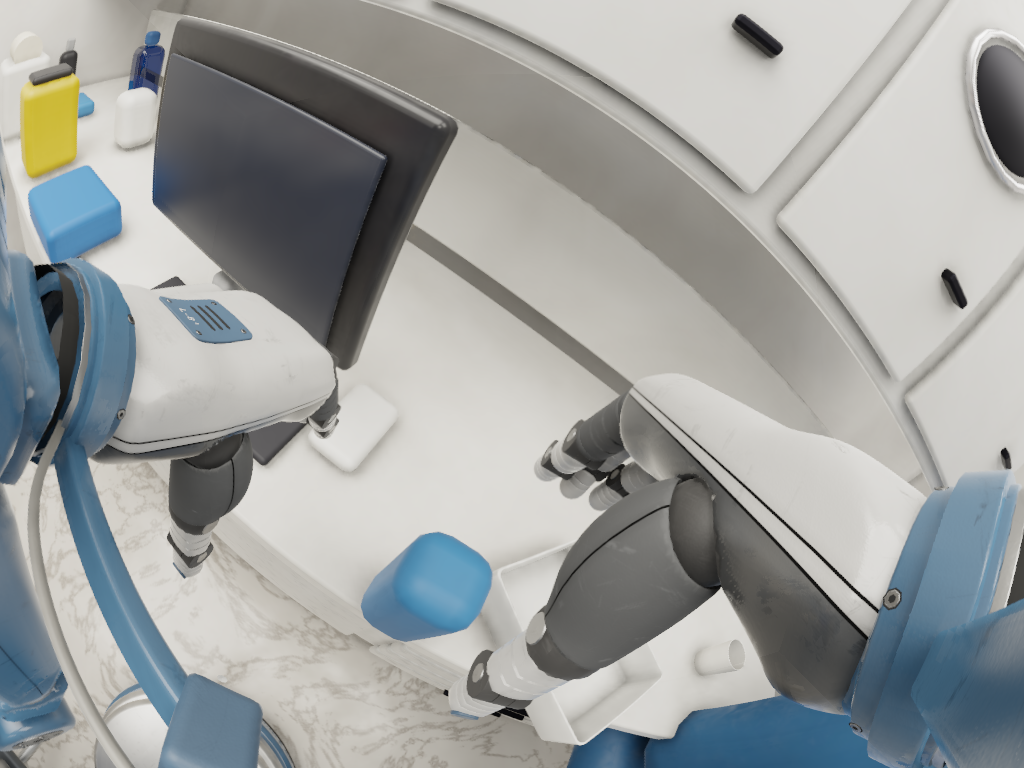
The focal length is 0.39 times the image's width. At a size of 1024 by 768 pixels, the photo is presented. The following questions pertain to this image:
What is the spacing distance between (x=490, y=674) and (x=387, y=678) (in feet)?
4.317

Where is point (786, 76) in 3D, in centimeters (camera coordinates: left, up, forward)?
(-29.8, 33.4, 26.1)

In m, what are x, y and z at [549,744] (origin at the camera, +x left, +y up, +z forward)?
(-0.146, -1.399, 1.078)

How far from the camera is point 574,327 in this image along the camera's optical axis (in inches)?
38.51

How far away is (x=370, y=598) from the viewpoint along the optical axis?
1.211 ft

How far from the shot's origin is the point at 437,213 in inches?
36.19

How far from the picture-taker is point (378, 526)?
52.0 cm

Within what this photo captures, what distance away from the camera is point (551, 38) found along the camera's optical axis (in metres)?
0.327

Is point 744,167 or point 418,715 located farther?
point 418,715

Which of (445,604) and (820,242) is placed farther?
(820,242)

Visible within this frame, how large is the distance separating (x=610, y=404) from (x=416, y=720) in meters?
1.412

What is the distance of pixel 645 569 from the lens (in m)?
0.090

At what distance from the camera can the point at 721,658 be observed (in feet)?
1.841

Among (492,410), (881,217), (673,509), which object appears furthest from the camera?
(492,410)

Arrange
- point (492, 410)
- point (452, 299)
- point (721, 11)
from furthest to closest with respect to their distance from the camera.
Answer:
point (452, 299), point (492, 410), point (721, 11)

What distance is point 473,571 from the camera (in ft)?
1.074

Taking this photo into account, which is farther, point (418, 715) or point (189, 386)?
point (418, 715)

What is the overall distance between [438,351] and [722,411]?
737mm

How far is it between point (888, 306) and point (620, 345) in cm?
65.7

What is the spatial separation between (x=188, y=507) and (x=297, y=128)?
1.089 feet

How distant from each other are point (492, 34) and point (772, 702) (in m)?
1.069

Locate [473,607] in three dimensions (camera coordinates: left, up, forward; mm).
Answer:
(34, -197, 309)

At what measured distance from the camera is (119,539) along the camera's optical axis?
774mm
